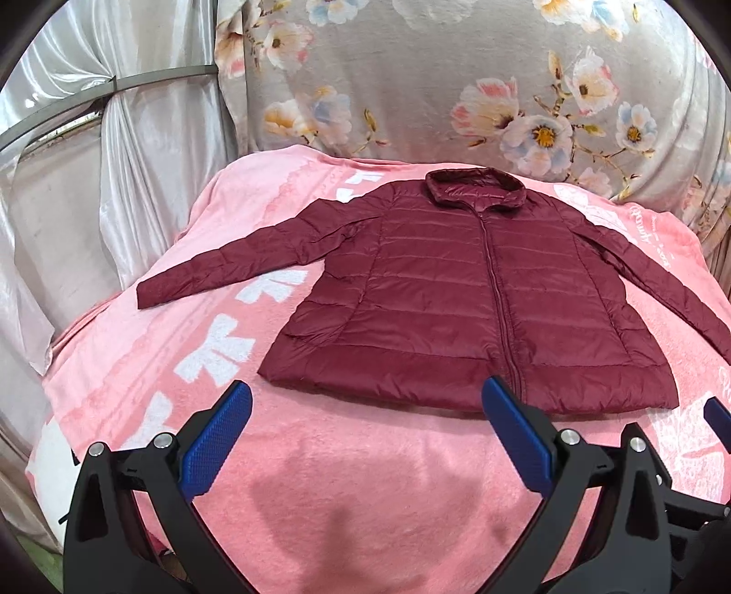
The z-distance from the camera to the spot at (x=411, y=132) is 25.2 inches.
Of the pair the spot at (x=267, y=184) and the spot at (x=273, y=355), the one farther out is the spot at (x=267, y=184).
From where the picture was taken, the spot at (x=309, y=218) is about 20.9 inches away.
When the spot at (x=337, y=247) and the spot at (x=380, y=212) are compared by camera distance, the farther is the spot at (x=380, y=212).
The range from the camera to the spot at (x=283, y=475) is 7.8 inches.
